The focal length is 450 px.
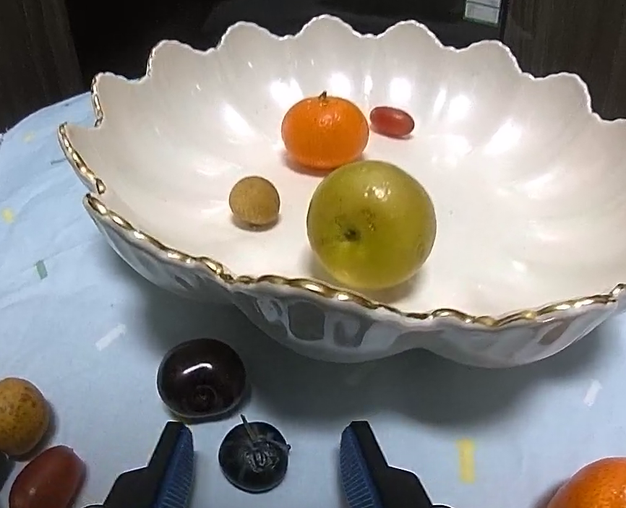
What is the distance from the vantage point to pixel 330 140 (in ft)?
0.740

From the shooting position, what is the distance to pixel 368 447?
0.101 metres

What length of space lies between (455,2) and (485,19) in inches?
1.63

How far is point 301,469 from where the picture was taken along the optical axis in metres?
0.123

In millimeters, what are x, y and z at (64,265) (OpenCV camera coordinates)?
(-117, 3, 188)

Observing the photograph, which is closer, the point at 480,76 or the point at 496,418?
the point at 496,418

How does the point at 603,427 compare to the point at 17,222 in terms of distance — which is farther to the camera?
the point at 17,222

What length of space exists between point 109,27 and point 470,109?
1.693 feet

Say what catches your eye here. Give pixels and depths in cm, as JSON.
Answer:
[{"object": "small dark berry", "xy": [254, 458], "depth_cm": 11.6}, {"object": "longan", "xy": [254, 202], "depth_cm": 19.3}, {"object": "green apple", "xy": [370, 222], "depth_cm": 14.9}, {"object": "red grape tomato", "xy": [391, 120], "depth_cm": 27.0}, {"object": "white scalloped bowl", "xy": [586, 219], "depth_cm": 19.3}, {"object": "mandarin", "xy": [322, 134], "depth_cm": 22.5}]

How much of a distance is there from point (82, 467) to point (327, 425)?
81mm

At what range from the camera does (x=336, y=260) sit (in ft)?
0.515

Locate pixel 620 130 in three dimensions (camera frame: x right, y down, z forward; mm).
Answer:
(170, -74, 196)

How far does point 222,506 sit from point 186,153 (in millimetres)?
180

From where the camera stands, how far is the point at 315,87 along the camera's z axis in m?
0.291

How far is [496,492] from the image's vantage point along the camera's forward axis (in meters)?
0.117

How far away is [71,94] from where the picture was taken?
0.600 metres

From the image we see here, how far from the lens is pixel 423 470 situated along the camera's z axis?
12.3cm

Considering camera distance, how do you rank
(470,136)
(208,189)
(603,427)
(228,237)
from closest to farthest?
(603,427) → (228,237) → (208,189) → (470,136)
